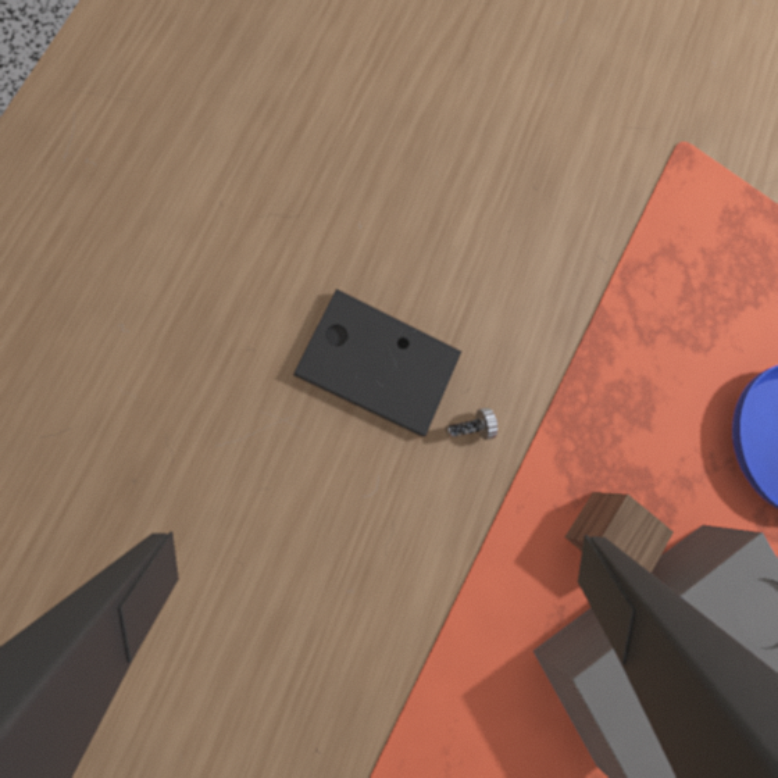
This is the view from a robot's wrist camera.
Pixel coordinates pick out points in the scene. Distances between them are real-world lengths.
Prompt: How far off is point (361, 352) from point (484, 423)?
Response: about 3.3 inches

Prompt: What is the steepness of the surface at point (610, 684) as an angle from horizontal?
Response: about 0 degrees

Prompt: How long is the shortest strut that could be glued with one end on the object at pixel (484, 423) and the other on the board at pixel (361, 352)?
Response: about 0.3 inches

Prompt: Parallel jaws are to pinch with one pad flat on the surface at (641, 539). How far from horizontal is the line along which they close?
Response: about 90 degrees

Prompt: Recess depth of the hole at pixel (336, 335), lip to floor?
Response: about 0.2 inches

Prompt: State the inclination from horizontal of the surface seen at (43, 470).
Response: about 0 degrees

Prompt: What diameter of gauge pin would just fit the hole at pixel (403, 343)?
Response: about 0.3 inches

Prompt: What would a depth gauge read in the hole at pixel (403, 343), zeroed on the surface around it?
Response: about 0.3 inches

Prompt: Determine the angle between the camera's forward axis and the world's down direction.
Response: about 14 degrees

